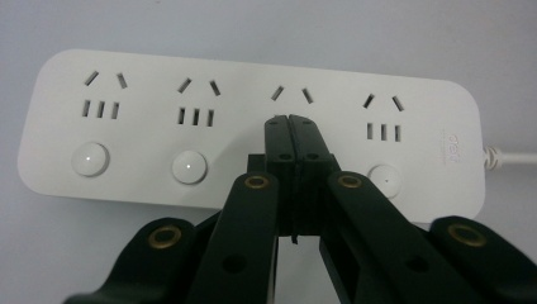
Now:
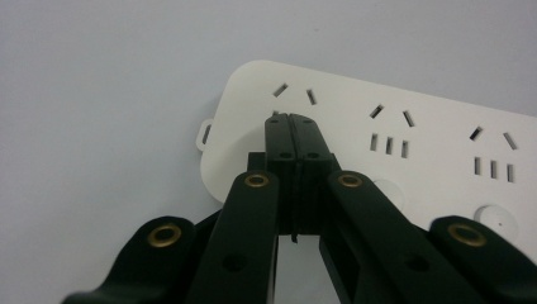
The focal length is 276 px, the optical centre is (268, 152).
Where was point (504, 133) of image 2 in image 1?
[303, 89]
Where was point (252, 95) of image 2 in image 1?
[64, 87]
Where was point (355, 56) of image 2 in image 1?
[198, 25]
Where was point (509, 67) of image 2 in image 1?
[347, 16]
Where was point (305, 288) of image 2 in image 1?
hidden
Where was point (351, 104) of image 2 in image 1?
[160, 82]
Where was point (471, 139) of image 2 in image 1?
[273, 99]
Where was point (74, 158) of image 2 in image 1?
out of view
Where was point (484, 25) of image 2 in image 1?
out of view
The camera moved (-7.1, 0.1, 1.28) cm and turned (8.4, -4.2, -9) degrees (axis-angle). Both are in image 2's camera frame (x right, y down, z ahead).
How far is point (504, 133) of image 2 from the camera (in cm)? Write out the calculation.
In image 1: (303, 89)
Lens distortion: small
With the camera's turn undone = (303, 89) rotated by (-8.4, 4.2, 9) degrees = (329, 138)
Shift in x = 329 - 504 = -175 px
Pixels from centre = 329 - 268 = 61 px
Depth = (focal length × move right - pixels from centre × move ahead) / shift = (276 × (-7.1) - 61 × 1.28) / (-175) = (-1959.6 - 78.08) / (-175) = -2037.68 / (-175) = 11.6 cm
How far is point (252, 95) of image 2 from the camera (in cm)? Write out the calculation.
In image 1: (64, 87)
Lens distortion: small
With the camera's turn undone = (64, 87) rotated by (-8.4, 4.2, 9) degrees = (108, 103)
Shift in x = 108 - 252 = -144 px
Pixels from centre = 108 - 268 = -160 px
Depth = (focal length × move right - pixels from centre × move ahead) / shift = (276 × (-7.1) - (-160) × 1.28) / (-144) = (-1959.6 - (-204.8)) / (-144) = -1754.8 / (-144) = 12.2 cm
